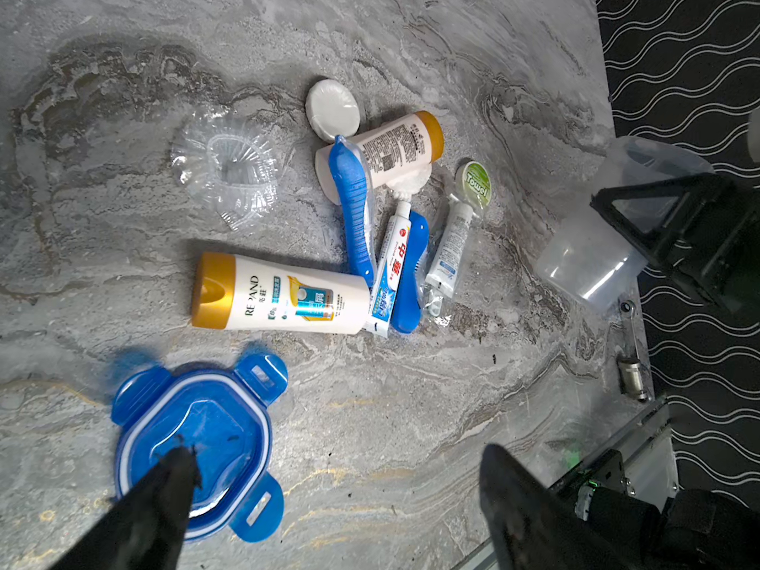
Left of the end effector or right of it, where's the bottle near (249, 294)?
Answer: Left
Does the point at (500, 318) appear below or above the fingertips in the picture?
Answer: Above
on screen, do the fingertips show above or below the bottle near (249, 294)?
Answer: Below
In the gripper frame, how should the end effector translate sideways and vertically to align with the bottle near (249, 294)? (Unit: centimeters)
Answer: Left 5.3 cm and down 2.9 cm
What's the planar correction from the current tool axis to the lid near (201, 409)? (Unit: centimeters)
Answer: Left 8.1 cm and down 8.5 cm
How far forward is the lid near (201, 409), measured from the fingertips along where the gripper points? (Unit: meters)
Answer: Approx. 0.096 m
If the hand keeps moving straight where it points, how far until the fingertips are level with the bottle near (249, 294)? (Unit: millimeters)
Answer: Approx. 126 mm
